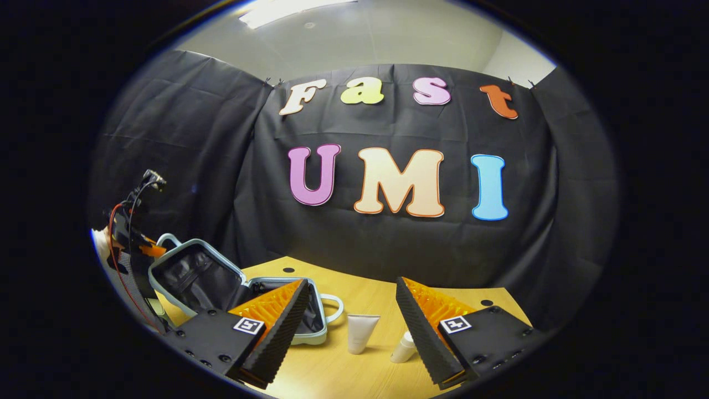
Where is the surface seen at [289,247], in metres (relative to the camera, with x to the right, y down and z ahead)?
(-0.344, 0.256, 0.865)

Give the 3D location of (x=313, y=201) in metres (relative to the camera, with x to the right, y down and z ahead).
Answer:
(-0.195, -0.013, 0.803)

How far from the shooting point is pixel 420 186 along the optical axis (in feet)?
2.180

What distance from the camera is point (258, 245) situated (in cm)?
93.5

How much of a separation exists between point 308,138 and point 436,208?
752 millimetres

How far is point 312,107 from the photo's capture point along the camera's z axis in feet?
3.102

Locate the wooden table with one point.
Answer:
[332,371]

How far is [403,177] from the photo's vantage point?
696mm

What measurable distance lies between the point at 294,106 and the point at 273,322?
127.6cm

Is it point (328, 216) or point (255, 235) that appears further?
point (255, 235)

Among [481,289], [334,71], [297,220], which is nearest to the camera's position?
[481,289]

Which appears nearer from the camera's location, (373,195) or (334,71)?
(373,195)

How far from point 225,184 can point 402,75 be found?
4.446ft

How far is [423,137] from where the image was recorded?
2.304 feet

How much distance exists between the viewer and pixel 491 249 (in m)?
0.528

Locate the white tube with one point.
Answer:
[359,332]

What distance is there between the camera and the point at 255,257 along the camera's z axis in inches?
37.06

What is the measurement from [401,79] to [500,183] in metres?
0.884

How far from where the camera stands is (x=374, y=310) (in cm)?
47.8
